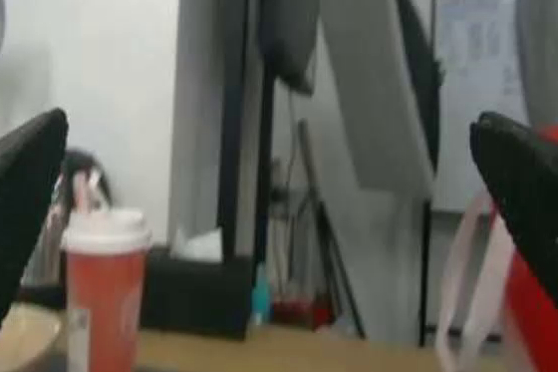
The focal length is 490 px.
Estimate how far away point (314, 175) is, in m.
2.843
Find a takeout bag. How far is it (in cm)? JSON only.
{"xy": [557, 353], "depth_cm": 36.4}
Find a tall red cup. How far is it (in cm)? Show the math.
Location: (103, 326)
Opposite edges: (67, 326), (138, 326)
Size in pixels = 138 − 67 = 71 px
Actual size ≈ 6.7 cm
Distance from the camera = focal length × actual size ÷ size in pixels = 490 × 6.7 ÷ 71 = 46.2 cm
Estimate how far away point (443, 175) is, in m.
2.545
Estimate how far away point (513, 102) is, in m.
2.469
